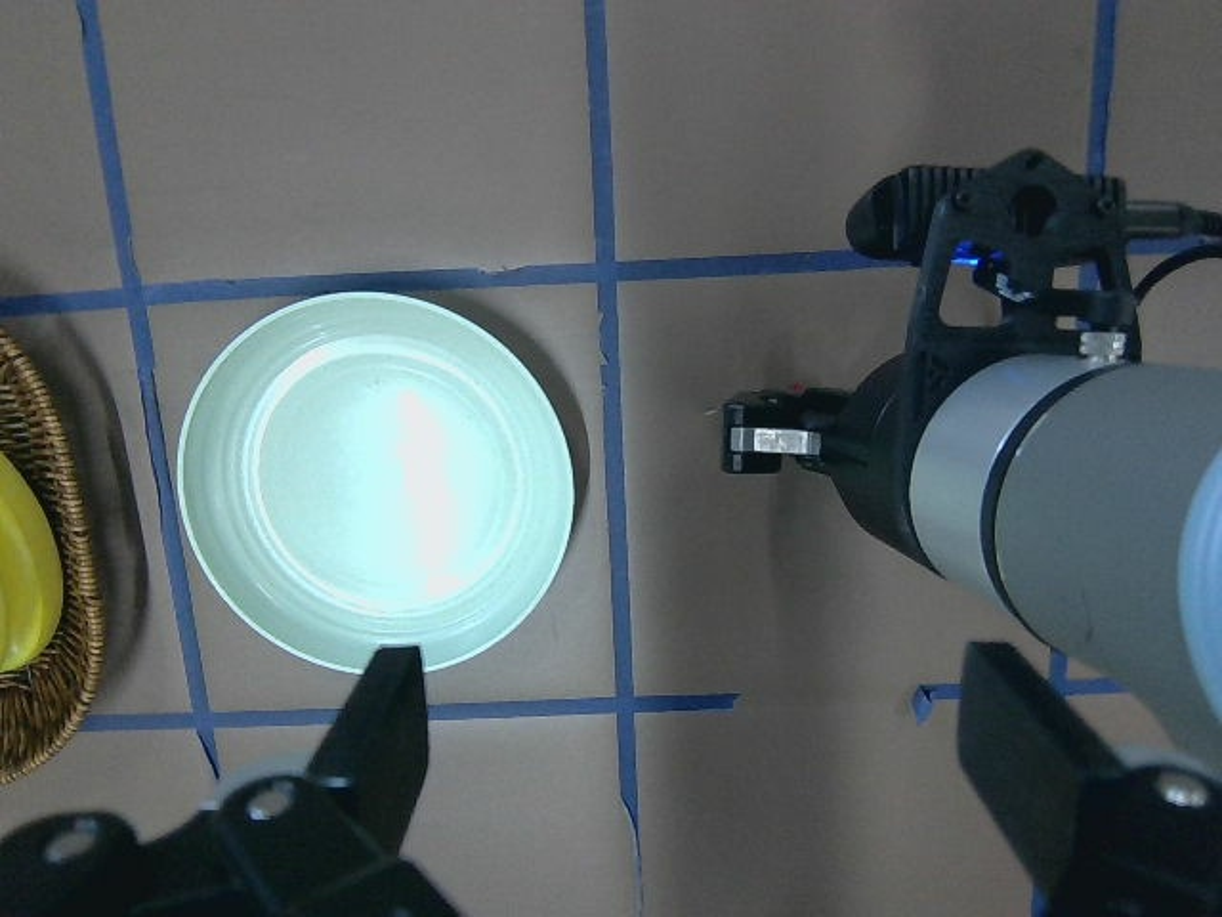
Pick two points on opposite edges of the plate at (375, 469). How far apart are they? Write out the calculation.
Physical span ≈ 19.6 cm
Opposite edges: (180, 482), (571, 482)
Apparent span = 571 − 180 = 391 px
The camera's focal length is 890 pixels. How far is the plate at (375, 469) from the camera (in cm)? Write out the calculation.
Distance from the camera = focal length × physical span ÷ apparent span = 890 × 19.6 ÷ 391 = 44.6 cm
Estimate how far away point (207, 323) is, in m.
0.45
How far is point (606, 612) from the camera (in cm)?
48.3
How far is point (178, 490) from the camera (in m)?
0.45
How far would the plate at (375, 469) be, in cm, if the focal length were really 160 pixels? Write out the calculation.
Distance from the camera = focal length × physical span ÷ apparent span = 160 × 19.6 ÷ 391 = 8.0 cm
